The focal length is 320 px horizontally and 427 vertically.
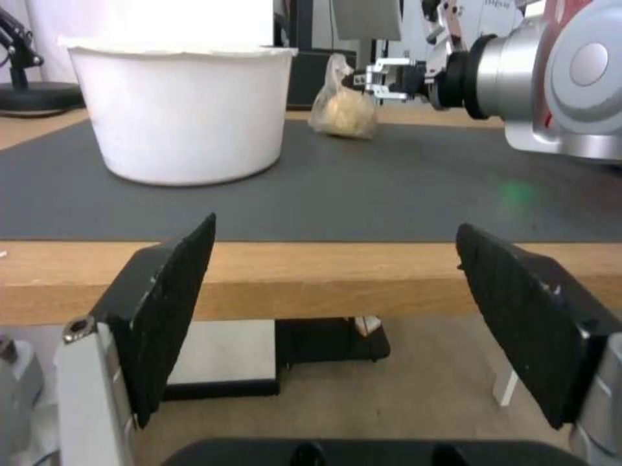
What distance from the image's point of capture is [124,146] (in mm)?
286

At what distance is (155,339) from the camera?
0.285 ft

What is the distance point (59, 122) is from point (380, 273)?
548mm

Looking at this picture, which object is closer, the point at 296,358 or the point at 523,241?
the point at 523,241

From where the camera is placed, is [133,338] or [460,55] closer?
[133,338]

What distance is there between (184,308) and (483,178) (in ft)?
1.200

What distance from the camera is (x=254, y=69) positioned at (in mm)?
283

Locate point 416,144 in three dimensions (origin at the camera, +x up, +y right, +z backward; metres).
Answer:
(0.100, 0.165, -0.479)

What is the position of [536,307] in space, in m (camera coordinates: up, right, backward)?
(-0.016, 0.063, -0.086)

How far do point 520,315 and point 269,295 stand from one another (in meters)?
0.147

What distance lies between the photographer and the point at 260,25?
0.755m

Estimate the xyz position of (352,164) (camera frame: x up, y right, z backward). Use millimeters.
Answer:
(63, 55, -390)

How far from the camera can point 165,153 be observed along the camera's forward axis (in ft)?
0.928

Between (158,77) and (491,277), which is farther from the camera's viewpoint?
(158,77)

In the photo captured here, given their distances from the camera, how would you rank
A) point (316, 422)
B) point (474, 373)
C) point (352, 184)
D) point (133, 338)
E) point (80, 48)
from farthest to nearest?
point (474, 373) > point (316, 422) > point (352, 184) > point (80, 48) > point (133, 338)

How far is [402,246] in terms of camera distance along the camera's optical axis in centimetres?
24.1

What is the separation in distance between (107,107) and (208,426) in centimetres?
92.8

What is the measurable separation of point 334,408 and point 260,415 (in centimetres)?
25.1

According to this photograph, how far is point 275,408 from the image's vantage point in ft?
3.504

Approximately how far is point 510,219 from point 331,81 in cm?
29.2

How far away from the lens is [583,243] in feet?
0.837

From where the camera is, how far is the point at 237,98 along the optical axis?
0.285 metres

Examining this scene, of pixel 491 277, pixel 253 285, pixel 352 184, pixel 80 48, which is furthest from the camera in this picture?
pixel 352 184
